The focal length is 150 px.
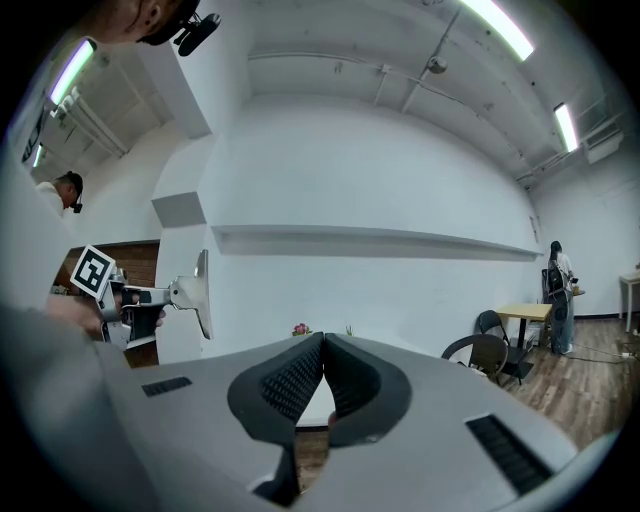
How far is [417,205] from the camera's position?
1012mm

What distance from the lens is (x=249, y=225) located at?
2.841ft

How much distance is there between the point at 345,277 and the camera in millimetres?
1018

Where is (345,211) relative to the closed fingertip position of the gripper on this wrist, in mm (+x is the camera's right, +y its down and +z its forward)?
(159, -343, 824)

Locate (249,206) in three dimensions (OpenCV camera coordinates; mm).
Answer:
(-454, -319, 874)

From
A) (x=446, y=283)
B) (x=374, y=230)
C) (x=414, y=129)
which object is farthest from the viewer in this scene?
(x=414, y=129)

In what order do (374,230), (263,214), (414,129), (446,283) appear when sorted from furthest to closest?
(414,129)
(446,283)
(374,230)
(263,214)

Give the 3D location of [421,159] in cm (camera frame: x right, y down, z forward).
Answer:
(95.0, -93.0, 113.7)

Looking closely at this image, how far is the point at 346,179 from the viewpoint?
981 mm

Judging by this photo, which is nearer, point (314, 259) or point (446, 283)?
point (314, 259)

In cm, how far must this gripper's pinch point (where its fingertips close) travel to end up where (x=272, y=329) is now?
96.0

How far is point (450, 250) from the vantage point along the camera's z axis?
117.0cm

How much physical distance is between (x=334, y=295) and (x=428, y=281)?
0.80 m

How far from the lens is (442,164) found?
1.18 m

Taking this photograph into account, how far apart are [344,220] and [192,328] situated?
3.763ft

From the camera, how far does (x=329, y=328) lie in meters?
0.95

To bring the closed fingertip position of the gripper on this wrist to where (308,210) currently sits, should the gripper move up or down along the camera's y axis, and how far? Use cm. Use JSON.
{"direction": "up", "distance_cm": 34.0}

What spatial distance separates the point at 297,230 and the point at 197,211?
646 mm

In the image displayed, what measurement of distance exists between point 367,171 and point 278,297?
1.10 meters

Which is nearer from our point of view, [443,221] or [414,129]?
[443,221]

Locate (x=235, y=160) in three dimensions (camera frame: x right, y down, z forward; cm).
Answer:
(-64.4, -72.4, 93.0)

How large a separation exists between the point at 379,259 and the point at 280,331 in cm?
85.1

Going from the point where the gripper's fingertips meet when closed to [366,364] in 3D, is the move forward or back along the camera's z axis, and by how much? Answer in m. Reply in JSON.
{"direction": "back", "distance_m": 0.042}

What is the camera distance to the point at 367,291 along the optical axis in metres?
1.02

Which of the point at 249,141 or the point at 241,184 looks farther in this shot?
the point at 249,141

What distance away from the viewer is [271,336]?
90.1 centimetres

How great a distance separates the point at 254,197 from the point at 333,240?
0.60 m
